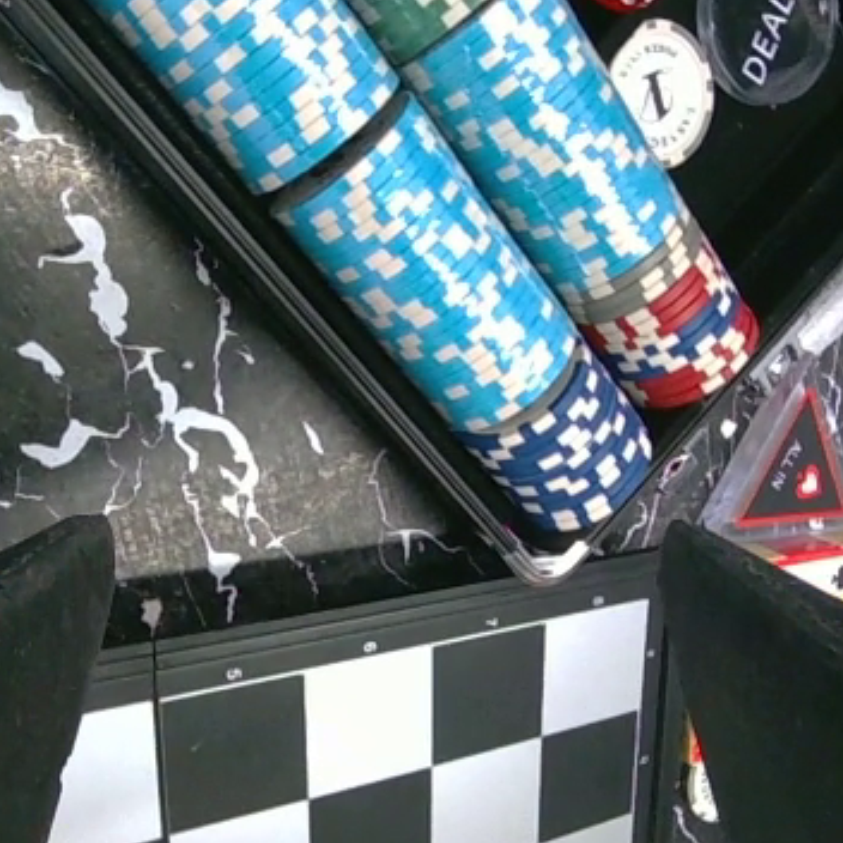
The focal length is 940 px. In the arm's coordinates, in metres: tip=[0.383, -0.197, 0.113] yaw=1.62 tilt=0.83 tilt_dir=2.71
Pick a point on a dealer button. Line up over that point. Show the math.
Dealer button: at (767, 10)
Where the gripper would land: (217, 445)
Offset right in the picture: about 0.157 m
Offset up in the picture: about 0.118 m
Picture right, in the arm's axes = (cos(yaw), sin(yaw)) = (cos(1.62), sin(1.62)) = (-0.049, 0.999)
Picture up, in the arm's axes = (-sin(yaw), cos(yaw)) = (-0.999, -0.049)
Move = offset right * picture right + offset up * picture up = 0.157 * (-0.049, 0.999) + 0.118 * (-0.999, -0.049) = (-0.126, 0.151) m
New position = tip + move = (0.383, -0.197) + (-0.126, 0.151) = (0.257, -0.046) m
Distance to move = sqrt((-0.126)^2 + 0.151^2) = 0.197 m
Lined up already (within 0.02 m)? 0.197 >= 0.02, so no
